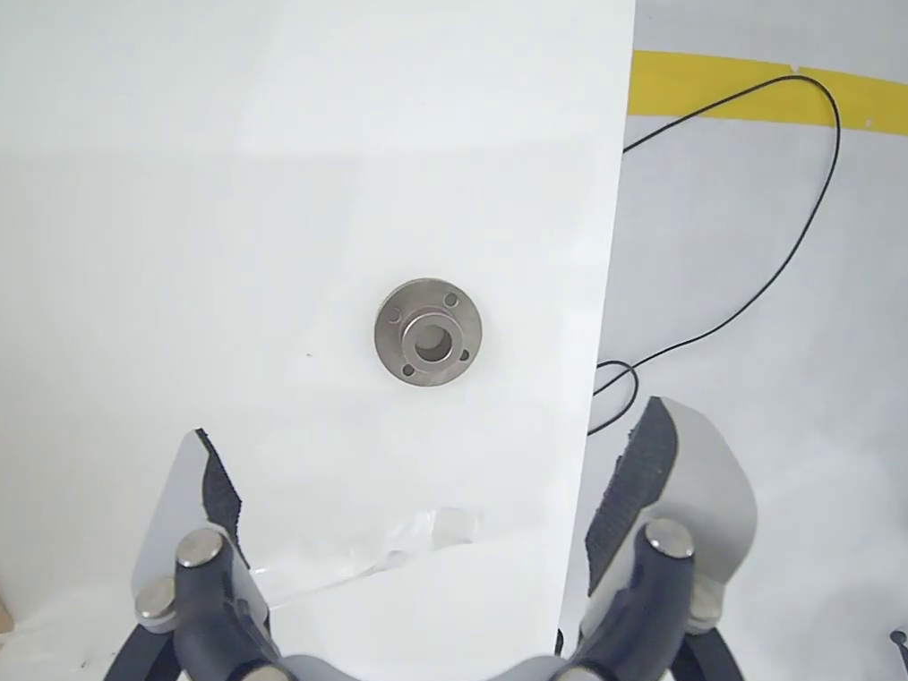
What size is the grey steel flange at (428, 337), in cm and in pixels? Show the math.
Real size ≈ 5.7 cm
Opposite edges: (428, 278), (428, 386)
Size in pixels = 386 - 278 = 108 px
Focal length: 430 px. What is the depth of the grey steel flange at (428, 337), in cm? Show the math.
Distance from the camera = focal length · real size / size in pixels = 430 · 5.7 / 108 = 22.7 cm
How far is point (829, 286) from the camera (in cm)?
94.4
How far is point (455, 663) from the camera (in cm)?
33.9
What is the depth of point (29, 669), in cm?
28.9
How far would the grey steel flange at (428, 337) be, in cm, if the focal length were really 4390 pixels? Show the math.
Distance from the camera = focal length · real size / size in pixels = 4390 · 5.7 / 108 = 231.7 cm
